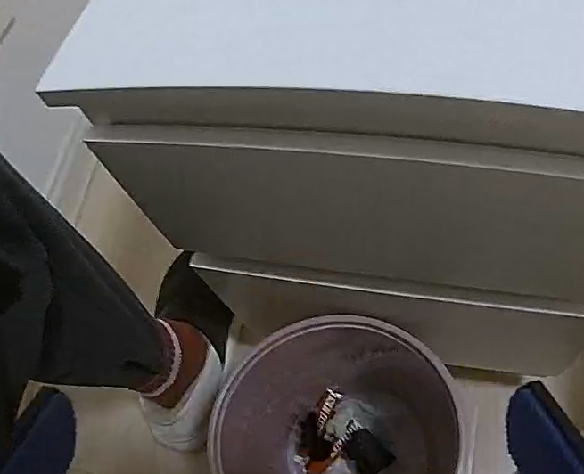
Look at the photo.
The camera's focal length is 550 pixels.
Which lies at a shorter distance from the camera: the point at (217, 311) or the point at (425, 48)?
The point at (425, 48)

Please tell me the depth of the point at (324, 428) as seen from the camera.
590mm

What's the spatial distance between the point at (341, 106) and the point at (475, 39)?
64mm

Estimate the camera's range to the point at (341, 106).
227mm

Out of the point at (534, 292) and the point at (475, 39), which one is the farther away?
The point at (534, 292)

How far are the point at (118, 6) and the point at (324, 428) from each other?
482mm

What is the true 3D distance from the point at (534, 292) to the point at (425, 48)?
206mm

